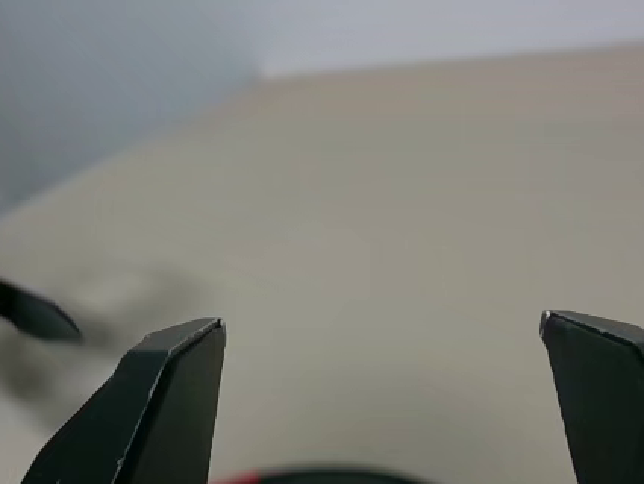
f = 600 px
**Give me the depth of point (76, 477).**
0.059 m or so.

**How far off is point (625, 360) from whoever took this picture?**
0.077 m or so.

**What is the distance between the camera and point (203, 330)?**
0.092 m from the camera.

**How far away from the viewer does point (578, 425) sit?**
Point (578, 425) sits about 0.090 m away.

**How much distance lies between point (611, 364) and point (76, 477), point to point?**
I'd say 0.068 m.

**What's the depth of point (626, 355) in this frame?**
The depth is 0.076 m.

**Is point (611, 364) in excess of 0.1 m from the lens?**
no

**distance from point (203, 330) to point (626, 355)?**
approx 0.059 m

